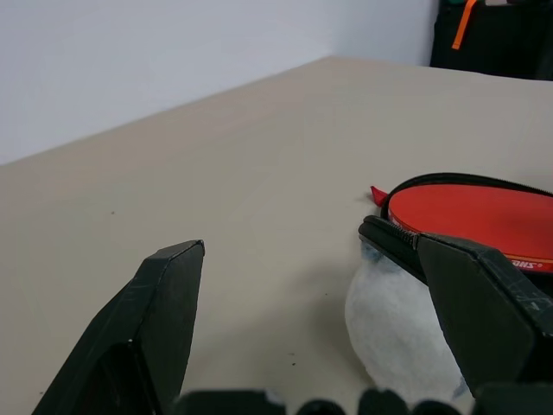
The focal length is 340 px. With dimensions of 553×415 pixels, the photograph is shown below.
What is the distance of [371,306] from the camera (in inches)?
6.80

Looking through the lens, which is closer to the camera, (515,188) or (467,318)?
(467,318)

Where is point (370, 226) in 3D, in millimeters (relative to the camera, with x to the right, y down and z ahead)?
(48, 8, 173)

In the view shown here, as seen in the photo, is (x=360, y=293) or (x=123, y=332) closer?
(x=123, y=332)

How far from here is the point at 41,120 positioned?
1.711ft

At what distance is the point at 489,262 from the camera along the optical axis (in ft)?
0.24

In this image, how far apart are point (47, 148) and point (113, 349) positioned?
1.981ft

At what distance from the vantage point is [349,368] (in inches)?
7.89

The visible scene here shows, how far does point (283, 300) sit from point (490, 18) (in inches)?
43.92

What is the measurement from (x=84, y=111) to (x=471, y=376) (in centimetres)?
63.7

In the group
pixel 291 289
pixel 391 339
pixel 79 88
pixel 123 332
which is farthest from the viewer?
pixel 79 88

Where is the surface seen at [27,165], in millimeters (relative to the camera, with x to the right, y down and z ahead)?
(-369, -68, 499)

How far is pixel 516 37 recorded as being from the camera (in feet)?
3.04

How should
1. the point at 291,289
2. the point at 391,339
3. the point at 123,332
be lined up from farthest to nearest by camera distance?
the point at 291,289, the point at 391,339, the point at 123,332

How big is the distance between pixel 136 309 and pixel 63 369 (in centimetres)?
1.4

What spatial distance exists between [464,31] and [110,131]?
1.04m

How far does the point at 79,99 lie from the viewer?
0.55 meters

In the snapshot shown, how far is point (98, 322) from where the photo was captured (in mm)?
63

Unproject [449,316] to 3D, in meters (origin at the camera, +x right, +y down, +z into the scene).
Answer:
(0.044, 0.026, 0.084)

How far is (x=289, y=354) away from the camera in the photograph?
0.688 feet

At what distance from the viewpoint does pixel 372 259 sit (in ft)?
0.57
